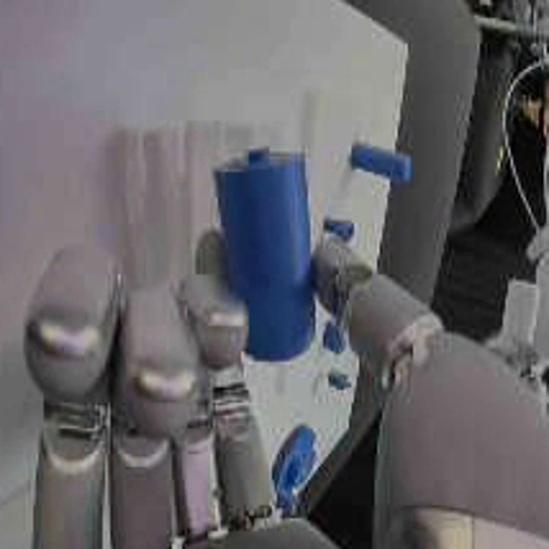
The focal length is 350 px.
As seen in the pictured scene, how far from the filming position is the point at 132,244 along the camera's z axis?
137 mm

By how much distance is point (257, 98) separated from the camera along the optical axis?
17.1cm

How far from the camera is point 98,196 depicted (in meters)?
0.120

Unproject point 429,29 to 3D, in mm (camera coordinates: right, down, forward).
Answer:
(175, -230, 341)

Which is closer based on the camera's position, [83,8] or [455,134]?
[83,8]

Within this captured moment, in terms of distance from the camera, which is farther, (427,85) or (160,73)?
(427,85)

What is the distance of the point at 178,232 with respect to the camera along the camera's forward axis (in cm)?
15.4

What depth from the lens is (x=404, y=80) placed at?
1.043ft

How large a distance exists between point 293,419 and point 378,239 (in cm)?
17.1

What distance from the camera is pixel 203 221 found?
0.538 feet

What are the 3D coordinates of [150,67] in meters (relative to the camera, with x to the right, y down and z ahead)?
(-0.048, -0.066, 0.123)

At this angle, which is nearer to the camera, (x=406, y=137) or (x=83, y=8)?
(x=83, y=8)

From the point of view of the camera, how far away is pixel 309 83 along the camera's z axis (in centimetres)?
19.9

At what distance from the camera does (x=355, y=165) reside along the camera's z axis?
0.818 ft

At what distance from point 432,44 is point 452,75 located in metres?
0.128

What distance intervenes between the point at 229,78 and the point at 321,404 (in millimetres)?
274

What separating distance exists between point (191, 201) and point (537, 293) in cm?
32.0

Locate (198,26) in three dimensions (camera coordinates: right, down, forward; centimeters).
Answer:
(-3.2, -8.6, 13.5)

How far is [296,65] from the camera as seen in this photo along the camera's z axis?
187 millimetres

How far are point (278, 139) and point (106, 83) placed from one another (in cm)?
10.0

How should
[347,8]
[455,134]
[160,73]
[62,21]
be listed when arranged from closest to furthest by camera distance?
[62,21] < [160,73] < [347,8] < [455,134]

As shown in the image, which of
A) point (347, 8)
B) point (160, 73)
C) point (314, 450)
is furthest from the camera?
point (314, 450)

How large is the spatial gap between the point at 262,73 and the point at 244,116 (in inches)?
0.87
